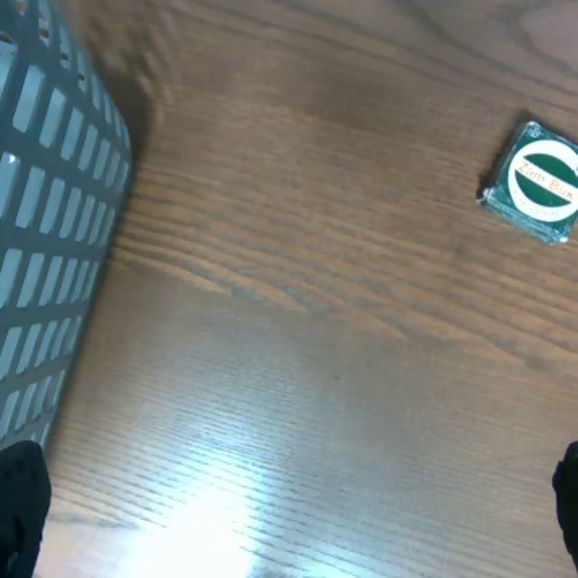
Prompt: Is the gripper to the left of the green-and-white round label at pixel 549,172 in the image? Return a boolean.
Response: true

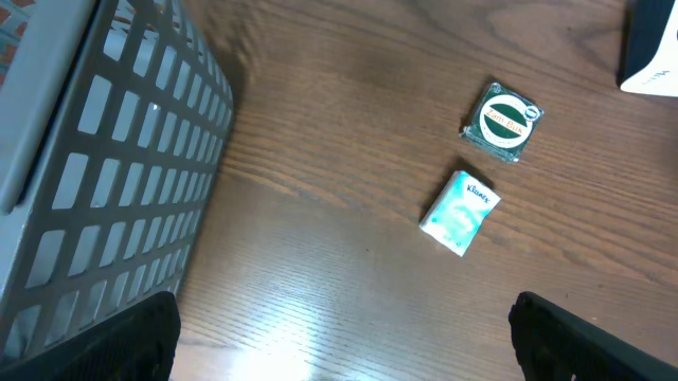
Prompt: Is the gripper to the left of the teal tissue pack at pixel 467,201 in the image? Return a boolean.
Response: true

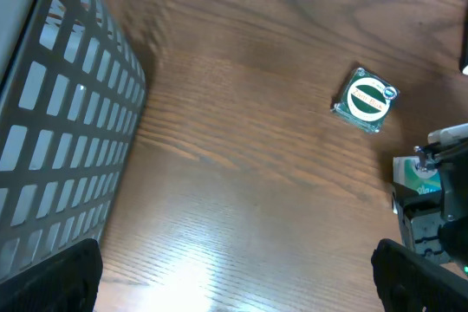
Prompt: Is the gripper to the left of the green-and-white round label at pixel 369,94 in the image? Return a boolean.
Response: true

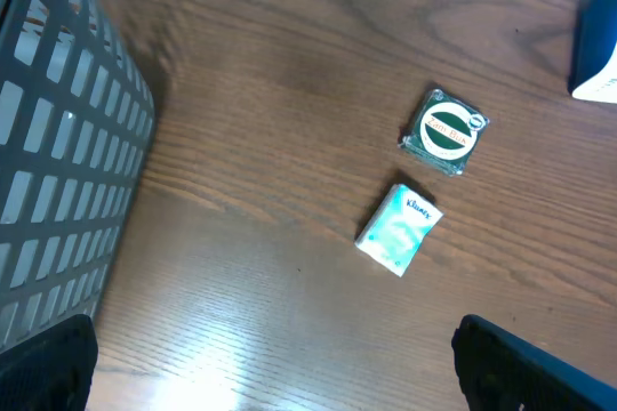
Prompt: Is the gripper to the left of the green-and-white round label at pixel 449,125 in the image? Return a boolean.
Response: true

